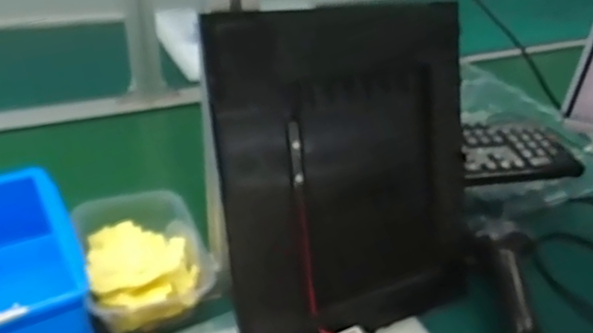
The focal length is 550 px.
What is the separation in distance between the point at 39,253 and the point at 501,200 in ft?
1.701

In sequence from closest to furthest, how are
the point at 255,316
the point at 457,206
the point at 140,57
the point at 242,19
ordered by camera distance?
the point at 242,19 < the point at 255,316 < the point at 457,206 < the point at 140,57

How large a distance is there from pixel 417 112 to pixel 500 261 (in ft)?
0.553

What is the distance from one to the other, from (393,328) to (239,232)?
182 mm

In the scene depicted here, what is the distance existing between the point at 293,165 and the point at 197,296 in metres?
0.163

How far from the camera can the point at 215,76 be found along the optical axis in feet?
1.340

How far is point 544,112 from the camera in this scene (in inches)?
30.09

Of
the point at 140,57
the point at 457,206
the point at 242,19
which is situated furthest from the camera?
the point at 140,57

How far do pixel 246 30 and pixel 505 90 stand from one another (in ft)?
1.747

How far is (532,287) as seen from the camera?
56.6cm

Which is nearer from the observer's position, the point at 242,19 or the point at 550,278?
the point at 242,19

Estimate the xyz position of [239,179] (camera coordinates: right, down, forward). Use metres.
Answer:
(-0.043, 0.010, 0.426)

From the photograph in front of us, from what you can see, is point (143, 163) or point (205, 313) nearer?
point (205, 313)

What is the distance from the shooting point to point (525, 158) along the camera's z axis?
2.023 feet

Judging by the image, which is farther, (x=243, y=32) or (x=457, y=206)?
(x=457, y=206)

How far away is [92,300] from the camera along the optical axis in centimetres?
48.6

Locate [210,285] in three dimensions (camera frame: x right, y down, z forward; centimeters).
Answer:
(-7.8, 10.9, 51.3)

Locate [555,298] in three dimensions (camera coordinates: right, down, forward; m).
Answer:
(0.269, 0.137, 0.555)

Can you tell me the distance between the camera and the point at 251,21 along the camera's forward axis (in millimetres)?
412

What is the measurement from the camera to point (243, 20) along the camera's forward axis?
1.339 feet

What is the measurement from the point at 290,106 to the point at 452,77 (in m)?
0.168

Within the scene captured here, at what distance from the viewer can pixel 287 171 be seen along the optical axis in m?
0.441

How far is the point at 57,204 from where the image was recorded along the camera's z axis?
527 millimetres
